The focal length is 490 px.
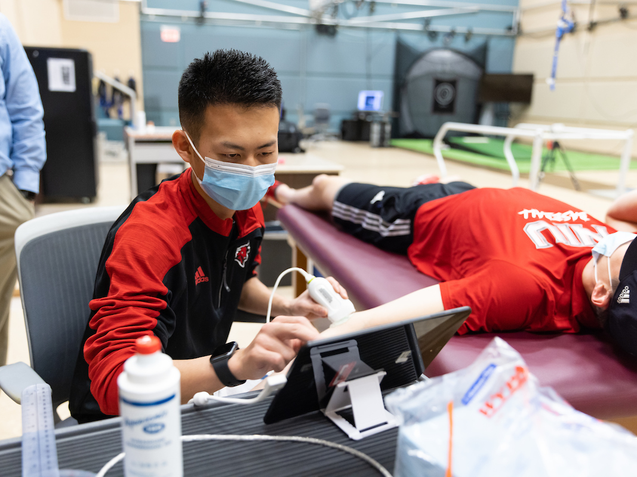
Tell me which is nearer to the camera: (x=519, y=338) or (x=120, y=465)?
(x=120, y=465)

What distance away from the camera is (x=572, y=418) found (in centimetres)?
50

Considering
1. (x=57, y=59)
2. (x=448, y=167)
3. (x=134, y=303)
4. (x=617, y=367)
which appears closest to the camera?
(x=134, y=303)

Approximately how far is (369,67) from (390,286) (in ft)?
27.7

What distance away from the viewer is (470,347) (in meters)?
1.11

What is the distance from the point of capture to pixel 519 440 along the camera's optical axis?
1.53 ft

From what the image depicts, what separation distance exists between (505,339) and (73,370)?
3.18 feet

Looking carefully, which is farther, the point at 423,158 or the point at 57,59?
the point at 423,158

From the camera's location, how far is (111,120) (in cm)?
732

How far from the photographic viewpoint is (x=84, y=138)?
435 cm

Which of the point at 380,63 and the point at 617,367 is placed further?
the point at 380,63

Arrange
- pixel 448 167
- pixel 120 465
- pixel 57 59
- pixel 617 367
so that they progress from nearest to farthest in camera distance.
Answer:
1. pixel 120 465
2. pixel 617 367
3. pixel 57 59
4. pixel 448 167

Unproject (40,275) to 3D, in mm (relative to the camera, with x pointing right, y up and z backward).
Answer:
(-548, -74, -959)

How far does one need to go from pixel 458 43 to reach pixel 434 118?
1481 mm

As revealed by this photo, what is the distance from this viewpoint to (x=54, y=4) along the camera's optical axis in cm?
681

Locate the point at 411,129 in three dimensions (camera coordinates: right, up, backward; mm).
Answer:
(1756, 2070, -9353)

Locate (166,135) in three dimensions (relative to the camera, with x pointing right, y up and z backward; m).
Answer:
(-1.19, 0.81, -3.83)

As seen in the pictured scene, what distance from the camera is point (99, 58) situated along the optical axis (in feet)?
24.5

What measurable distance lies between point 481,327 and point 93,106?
4092 millimetres

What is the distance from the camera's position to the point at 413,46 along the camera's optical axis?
9134mm

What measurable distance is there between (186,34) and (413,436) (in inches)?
343

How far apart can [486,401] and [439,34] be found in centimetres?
983

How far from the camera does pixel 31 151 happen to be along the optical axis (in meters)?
1.65
